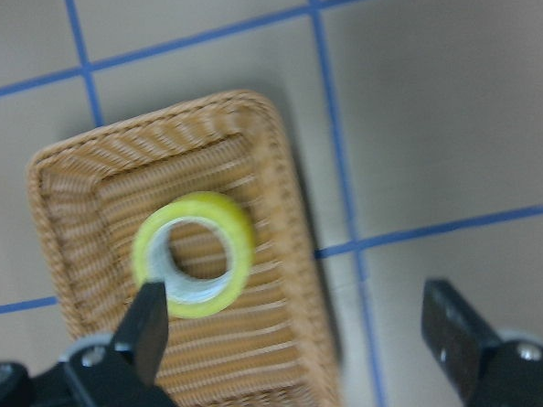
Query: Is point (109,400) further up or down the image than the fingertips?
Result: Down.
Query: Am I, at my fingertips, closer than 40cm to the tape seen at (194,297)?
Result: Yep.
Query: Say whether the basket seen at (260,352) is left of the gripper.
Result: Yep.
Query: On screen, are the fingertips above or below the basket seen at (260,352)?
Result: Above.
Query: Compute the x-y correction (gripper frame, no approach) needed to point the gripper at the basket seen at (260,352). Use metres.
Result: left 0.020 / down 0.195
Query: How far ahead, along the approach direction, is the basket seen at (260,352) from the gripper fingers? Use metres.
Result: 0.258
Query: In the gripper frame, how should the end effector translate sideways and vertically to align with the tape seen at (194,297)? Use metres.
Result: left 0.082 / down 0.116
